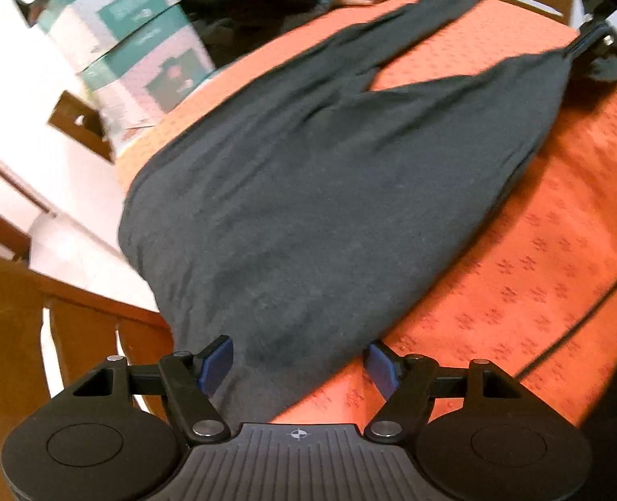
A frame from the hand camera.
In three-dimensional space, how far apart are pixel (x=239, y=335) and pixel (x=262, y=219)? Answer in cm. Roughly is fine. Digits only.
9
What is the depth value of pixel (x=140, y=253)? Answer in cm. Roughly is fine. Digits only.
26
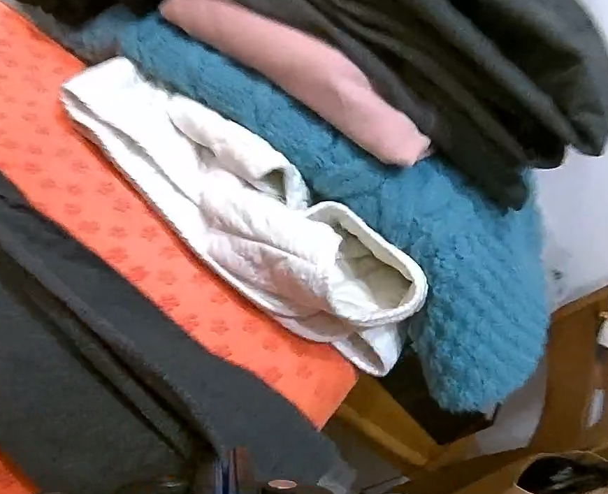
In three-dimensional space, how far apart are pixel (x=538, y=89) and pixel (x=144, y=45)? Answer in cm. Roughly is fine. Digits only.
26
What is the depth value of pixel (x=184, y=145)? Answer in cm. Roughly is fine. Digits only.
34
